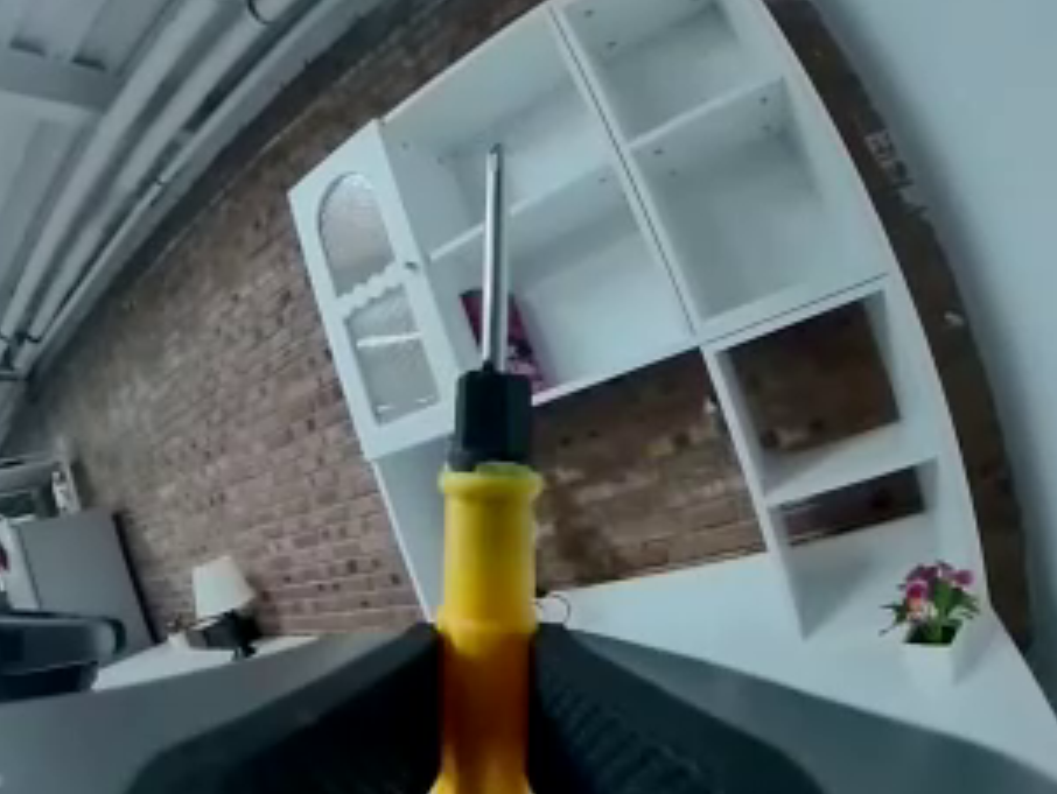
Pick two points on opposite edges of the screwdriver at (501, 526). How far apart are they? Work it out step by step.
Actual size ≈ 1.7 cm
Edges: (446, 525), (533, 528)
Size in pixels = √((533 − 446)² + (528 − 525)²) = 87 px
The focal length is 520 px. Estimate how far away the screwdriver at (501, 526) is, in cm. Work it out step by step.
Distance from the camera = focal length × actual size ÷ size in pixels = 520 × 1.7 ÷ 87 = 10.2 cm
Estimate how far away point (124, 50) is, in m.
1.51
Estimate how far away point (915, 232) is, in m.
0.85
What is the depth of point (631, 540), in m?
1.18
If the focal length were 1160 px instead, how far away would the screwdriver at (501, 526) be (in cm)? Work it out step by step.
Distance from the camera = focal length × actual size ÷ size in pixels = 1160 × 1.7 ÷ 87 = 22.7 cm
